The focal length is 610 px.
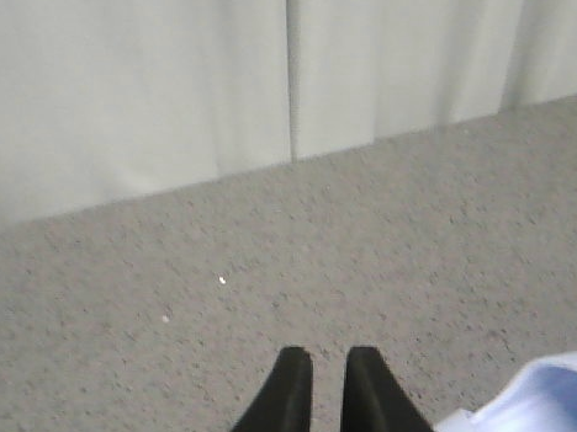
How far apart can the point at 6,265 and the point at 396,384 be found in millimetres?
417

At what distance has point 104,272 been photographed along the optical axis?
45.0 centimetres

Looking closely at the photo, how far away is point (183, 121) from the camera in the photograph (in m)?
0.500

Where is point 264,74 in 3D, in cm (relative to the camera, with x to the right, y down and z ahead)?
(-1.9, -11.7, 50.3)

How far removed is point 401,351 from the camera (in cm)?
40.5

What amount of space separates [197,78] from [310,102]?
10.7 centimetres

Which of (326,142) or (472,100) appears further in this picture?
(472,100)

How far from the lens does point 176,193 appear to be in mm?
524

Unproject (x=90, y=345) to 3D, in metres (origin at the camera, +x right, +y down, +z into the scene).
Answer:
(-0.125, 0.083, 0.400)

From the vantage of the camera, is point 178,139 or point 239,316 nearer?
point 239,316

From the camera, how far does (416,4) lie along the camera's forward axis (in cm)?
54.0

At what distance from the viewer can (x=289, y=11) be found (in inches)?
18.95

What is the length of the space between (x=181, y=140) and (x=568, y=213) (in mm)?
346

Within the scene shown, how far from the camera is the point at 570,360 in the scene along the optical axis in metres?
0.298

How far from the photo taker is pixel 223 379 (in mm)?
383

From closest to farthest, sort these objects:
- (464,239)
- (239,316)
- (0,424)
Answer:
(0,424) < (239,316) < (464,239)

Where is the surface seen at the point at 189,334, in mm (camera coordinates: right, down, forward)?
(-65, 78, 409)

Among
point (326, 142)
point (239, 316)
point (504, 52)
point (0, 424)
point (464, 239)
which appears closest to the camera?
point (0, 424)

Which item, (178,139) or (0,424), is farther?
(178,139)

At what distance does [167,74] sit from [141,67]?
2.0 centimetres

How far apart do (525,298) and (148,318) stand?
275 millimetres

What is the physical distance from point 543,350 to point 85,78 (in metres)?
0.375

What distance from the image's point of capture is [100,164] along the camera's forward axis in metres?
0.494
